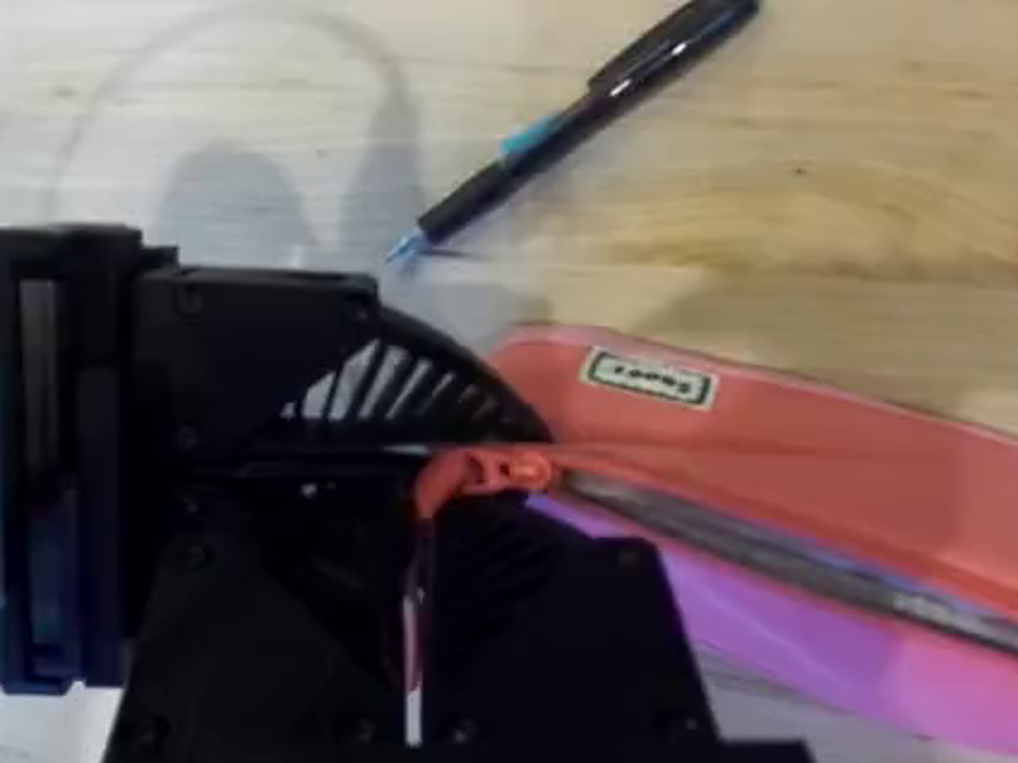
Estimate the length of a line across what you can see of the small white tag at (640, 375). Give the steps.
True size ≈ 3.6 cm
Opposite edges: (586, 362), (714, 393)
Size in pixels = sqrt((714 - 586)^2 + (393 - 362)^2) = 132 px
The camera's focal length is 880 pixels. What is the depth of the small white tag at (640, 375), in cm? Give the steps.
Distance = focal length * true size / size in pixels = 880 * 3.6 / 132 = 24.0 cm
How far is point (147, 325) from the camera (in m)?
0.180
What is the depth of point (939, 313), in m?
0.267
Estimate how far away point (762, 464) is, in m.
0.230
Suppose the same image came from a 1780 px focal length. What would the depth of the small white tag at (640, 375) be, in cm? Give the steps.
Distance = focal length * true size / size in pixels = 1780 * 3.6 / 132 = 48.5 cm
